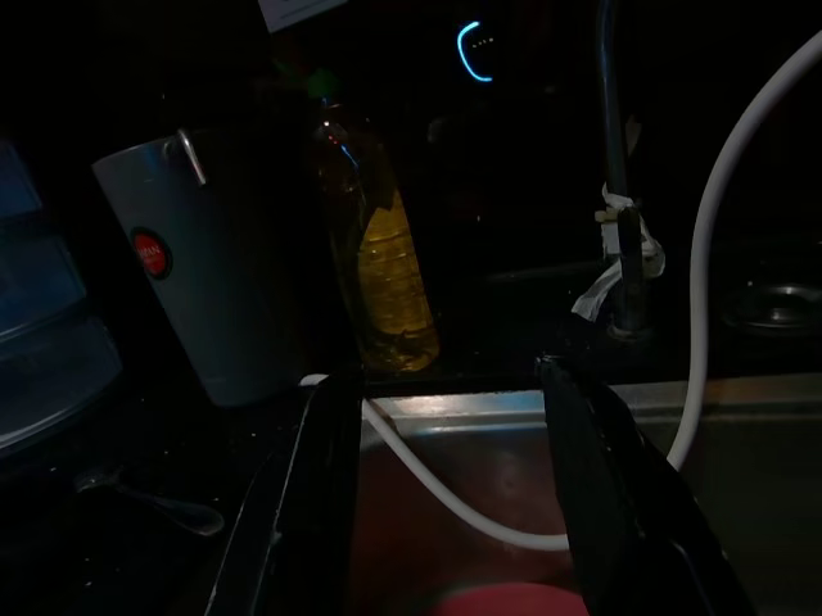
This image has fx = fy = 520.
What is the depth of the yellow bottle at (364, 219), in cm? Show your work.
Real size: about 23.1 cm
Opposite edges: (335, 104), (404, 370)
Apparent size = sqrt((404 - 335)^2 + (370 - 104)^2) = 275 px
Depth = focal length * real size / apparent size = 520 * 23.1 / 275 = 43.7 cm
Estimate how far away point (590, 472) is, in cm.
8.0
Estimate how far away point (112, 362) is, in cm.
59.1
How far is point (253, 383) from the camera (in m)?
0.457
